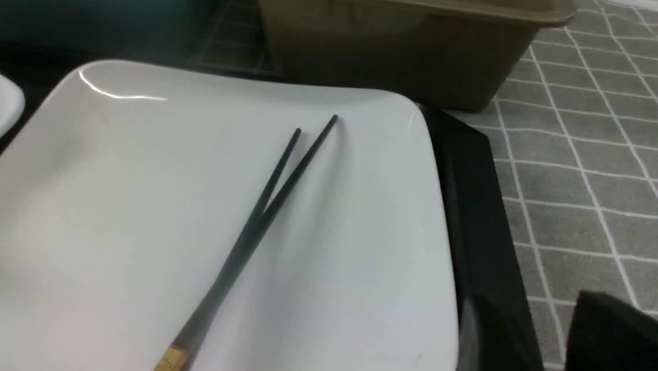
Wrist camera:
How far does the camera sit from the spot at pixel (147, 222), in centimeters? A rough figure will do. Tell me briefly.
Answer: The depth of the spot at pixel (147, 222) is 28 centimeters.
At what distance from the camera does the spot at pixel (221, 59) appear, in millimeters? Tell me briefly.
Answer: From the viewpoint of this photo, the spot at pixel (221, 59) is 424 millimeters away.
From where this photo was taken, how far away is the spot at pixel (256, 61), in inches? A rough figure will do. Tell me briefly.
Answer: The spot at pixel (256, 61) lies at roughly 17 inches from the camera.
